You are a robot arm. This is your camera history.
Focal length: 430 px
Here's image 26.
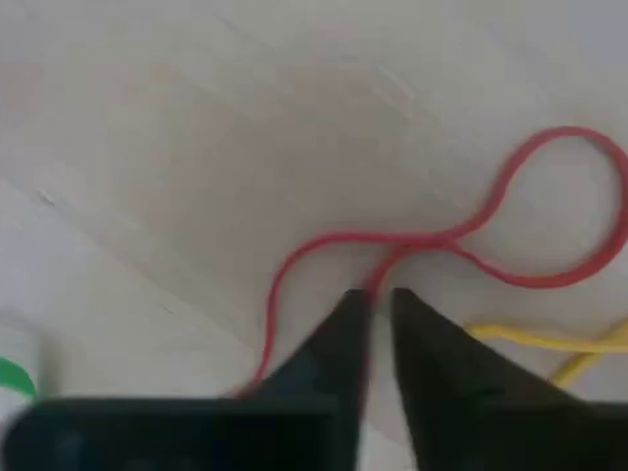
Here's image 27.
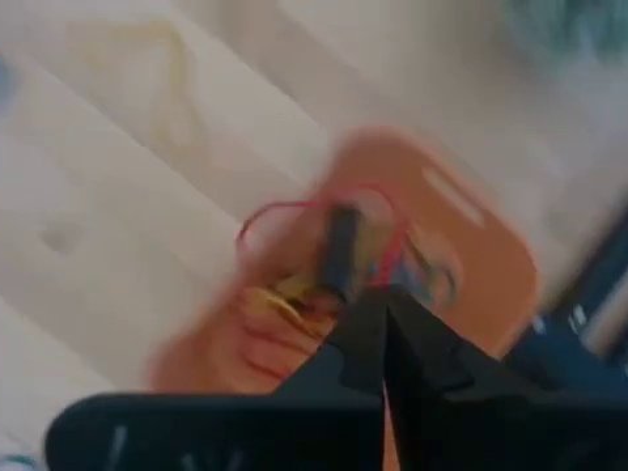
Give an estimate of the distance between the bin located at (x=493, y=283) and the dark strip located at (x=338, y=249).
roughly 10.3 cm

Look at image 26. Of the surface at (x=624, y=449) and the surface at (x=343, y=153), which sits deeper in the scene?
the surface at (x=343, y=153)

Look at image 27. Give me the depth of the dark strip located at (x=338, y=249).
roughly 28.1 cm

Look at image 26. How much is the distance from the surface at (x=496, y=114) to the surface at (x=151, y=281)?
roughly 7.9 cm

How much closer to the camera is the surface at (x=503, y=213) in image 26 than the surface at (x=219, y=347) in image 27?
22.3 cm

